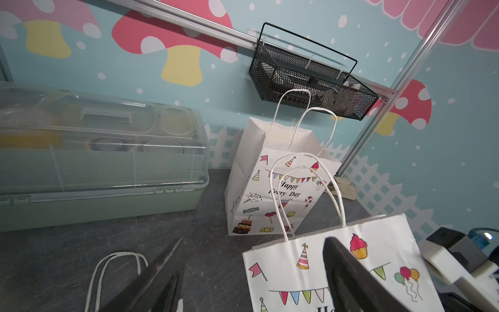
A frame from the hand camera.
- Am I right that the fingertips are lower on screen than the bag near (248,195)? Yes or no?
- yes
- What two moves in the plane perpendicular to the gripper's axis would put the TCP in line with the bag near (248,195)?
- left 8 millimeters, down 179 millimeters
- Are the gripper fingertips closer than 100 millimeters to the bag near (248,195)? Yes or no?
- no
